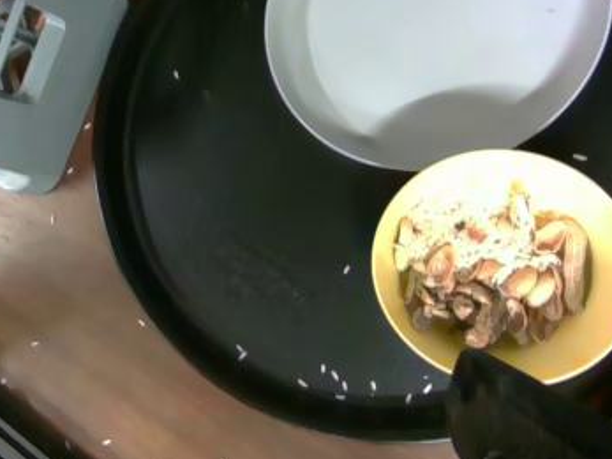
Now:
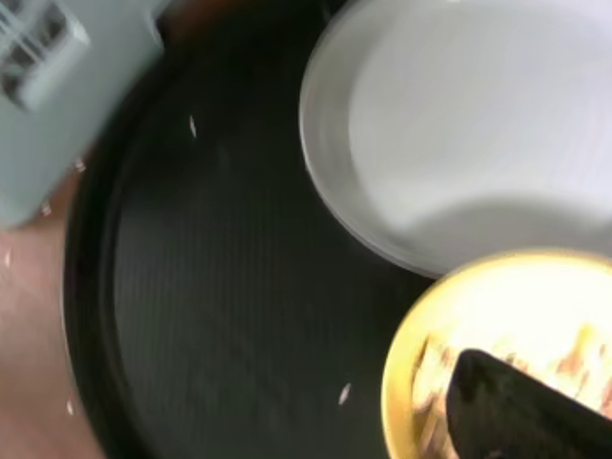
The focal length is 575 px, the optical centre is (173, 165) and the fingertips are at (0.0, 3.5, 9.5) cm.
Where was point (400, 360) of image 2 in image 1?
[383, 242]
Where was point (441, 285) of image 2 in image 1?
[408, 182]
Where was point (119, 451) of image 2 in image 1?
[188, 345]
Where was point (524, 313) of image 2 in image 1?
[469, 186]
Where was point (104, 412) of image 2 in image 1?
[170, 321]
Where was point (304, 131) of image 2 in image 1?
[273, 65]
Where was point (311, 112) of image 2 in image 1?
[275, 44]
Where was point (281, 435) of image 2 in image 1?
[304, 306]
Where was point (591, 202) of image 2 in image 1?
[514, 79]
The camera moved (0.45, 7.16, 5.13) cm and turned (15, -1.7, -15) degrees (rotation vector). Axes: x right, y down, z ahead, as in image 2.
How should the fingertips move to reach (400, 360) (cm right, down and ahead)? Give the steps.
Same point in image 1: (383, 242)
Lens distortion: small
Corrected for the turn = (383, 242) rotated by (-15, 1.7, 15) degrees = (371, 466)
Parallax in y = 466 - 360 = 106 px
Pixels from centre = 466 - 165 = 301 px
Depth = (focal length × move down - pixels from centre × move ahead) / parallax = (575 × 7.16 - 301 × 5.13) / 106 = (4117 - 1544.13) / 106 = 2572.87 / 106 = 24.3 cm
Right of the camera = (x - centre x) × depth / focal length = (400 - 173) × 24.3 / 575 = 9.6 cm
Down from the camera = (y - centre y) × depth / focal length = (360 - 165) × 24.3 / 575 = 8.2 cm
From the fingertips = (right, down, depth) - fingertips = (9.6, 8.2, 24.3) - (0.0, 3.5, 9.5) = (9.6, 4.7, 14.8) cm
Between the fingers? no
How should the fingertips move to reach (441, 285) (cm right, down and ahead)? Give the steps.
Same point in image 1: (408, 182)
Lens distortion: small
Corrected for the turn = (408, 182) rotated by (-15, 1.7, 15) degrees = (409, 406)
Parallax in y = 406 - 285 = 121 px
Pixels from centre = 406 - 165 = 241 px
Depth = (focal length × move down - pixels from centre × move ahead) / parallax = (575 × 7.16 - 241 × 5.13) / 121 = (4117 - 1236.33) / 121 = 2880.67 / 121 = 23.8 cm
Right of the camera = (x - centre x) × depth / focal length = (441 - 173) × 23.8 / 575 = 11.1 cm
Down from the camera = (y - centre y) × depth / focal length = (285 - 165) × 23.8 / 575 = 5.0 cm
From the fingertips = (right, down, depth) - fingertips = (11.1, 5.0, 23.8) - (0.0, 3.5, 9.5) = (11.1, 1.5, 14.3) cm
Between the fingers? no
